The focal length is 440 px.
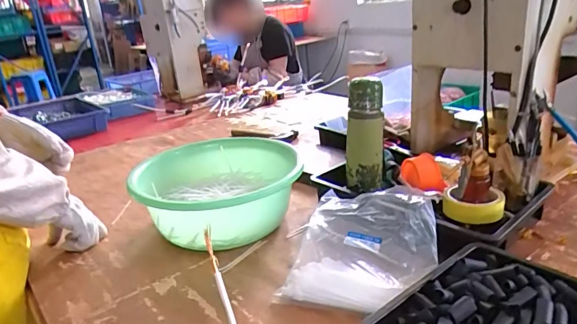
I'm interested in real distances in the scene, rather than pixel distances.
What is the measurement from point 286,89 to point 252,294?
1333mm

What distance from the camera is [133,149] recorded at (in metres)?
1.292

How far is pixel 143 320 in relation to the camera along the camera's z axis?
23.54 inches

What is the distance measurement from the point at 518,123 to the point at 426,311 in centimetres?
50.3

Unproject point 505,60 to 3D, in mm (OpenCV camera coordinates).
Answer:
(460, -216, 921)

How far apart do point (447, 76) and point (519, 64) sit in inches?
82.68

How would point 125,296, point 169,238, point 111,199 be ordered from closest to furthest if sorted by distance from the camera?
point 125,296 < point 169,238 < point 111,199

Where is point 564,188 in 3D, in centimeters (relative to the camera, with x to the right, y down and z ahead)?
(55.4, 5.3, 87.5)

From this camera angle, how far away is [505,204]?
0.699 m

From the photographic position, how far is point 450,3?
837 millimetres

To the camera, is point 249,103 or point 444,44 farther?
point 249,103

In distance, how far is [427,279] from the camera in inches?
21.16

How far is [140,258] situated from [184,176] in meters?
0.212

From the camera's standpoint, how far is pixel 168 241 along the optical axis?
0.760 meters

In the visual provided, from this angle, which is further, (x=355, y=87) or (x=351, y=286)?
(x=355, y=87)

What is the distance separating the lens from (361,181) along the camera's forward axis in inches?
31.65

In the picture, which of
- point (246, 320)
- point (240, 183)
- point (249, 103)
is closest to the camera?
point (246, 320)

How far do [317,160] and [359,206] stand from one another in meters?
0.390

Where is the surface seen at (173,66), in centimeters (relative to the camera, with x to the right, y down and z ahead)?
(-46.4, -38.7, 176.3)

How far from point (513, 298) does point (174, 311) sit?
1.437ft

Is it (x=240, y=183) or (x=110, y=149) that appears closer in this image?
(x=240, y=183)

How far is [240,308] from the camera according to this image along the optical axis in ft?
1.978

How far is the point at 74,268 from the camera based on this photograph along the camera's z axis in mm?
730
